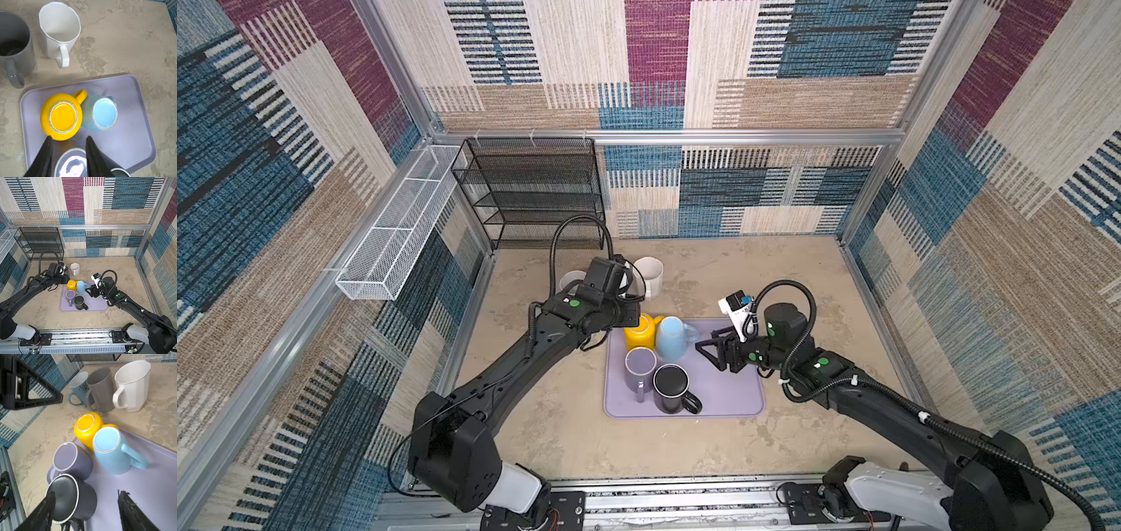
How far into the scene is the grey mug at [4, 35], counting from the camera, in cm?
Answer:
That's 17.9 centimeters.
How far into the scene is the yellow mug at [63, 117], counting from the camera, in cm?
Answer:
That's 17.1 centimeters.
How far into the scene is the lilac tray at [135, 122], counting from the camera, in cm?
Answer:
That's 36.4 centimeters.
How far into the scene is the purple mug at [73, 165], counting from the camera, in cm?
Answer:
That's 17.9 centimeters.
